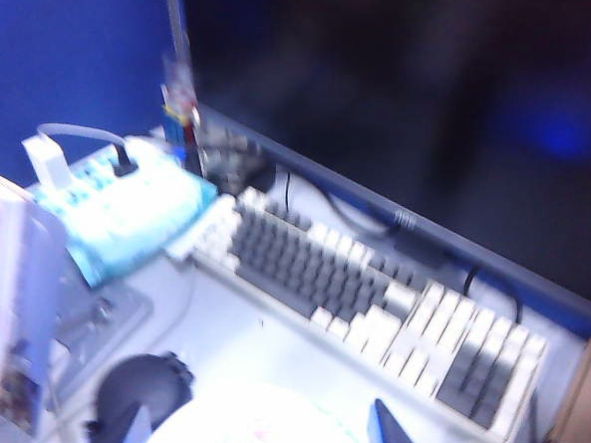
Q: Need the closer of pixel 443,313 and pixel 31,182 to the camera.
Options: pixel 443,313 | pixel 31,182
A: pixel 443,313
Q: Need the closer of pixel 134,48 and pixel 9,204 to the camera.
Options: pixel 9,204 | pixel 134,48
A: pixel 9,204
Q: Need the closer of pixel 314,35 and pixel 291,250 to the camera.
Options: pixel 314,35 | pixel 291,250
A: pixel 314,35
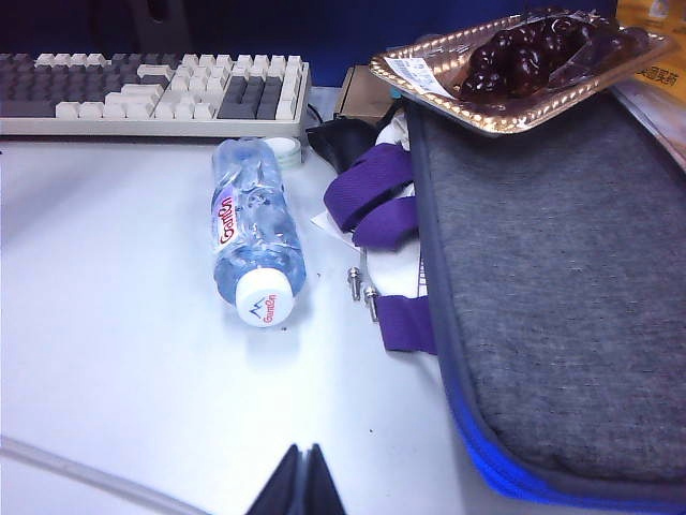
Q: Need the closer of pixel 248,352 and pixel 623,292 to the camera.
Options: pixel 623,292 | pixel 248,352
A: pixel 623,292
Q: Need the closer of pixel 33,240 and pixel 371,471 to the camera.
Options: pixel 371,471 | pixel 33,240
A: pixel 371,471
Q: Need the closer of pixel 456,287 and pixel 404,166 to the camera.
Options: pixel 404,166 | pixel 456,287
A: pixel 456,287
